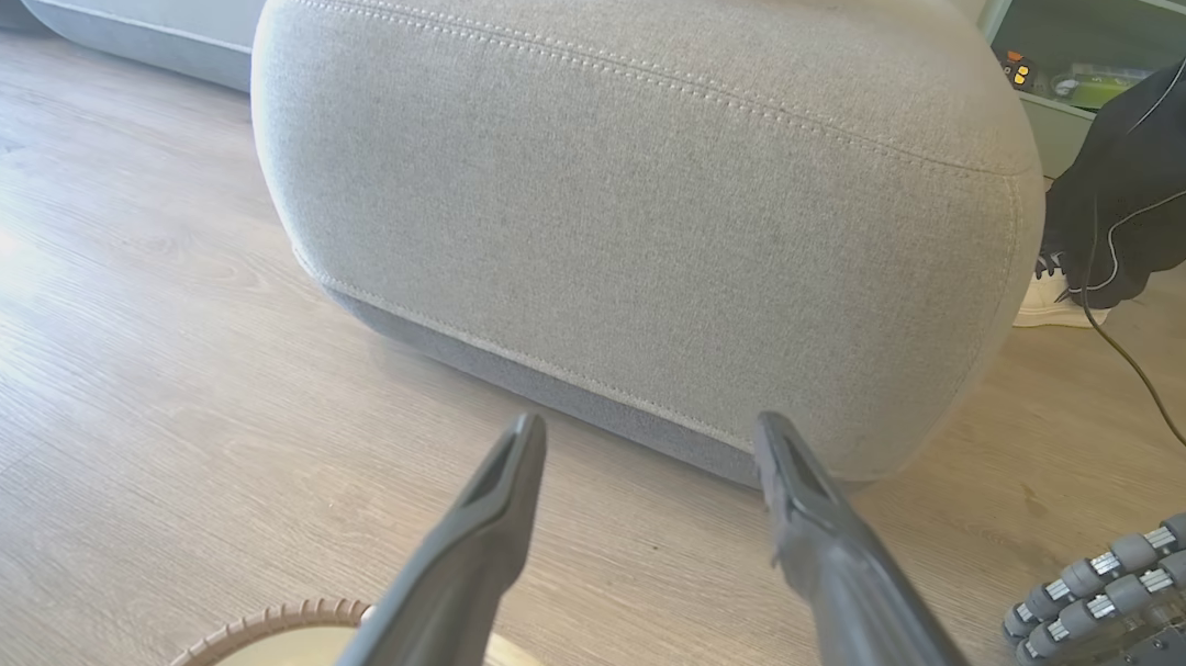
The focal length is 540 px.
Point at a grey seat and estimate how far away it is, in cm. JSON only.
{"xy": [666, 195], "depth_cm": 31.5}
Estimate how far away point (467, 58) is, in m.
0.32
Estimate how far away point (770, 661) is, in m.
0.41
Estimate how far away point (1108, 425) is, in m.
0.70
